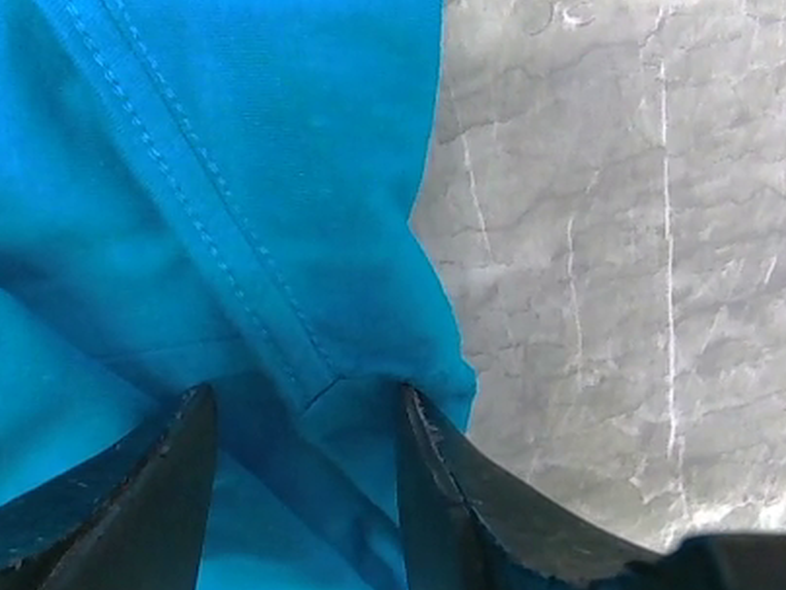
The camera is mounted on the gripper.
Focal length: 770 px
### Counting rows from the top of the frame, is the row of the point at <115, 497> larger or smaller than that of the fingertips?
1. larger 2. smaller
1. larger

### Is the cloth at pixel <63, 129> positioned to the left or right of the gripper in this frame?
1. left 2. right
1. left

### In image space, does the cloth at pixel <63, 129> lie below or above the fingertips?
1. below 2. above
2. above

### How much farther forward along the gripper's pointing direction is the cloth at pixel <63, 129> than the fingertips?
24 mm

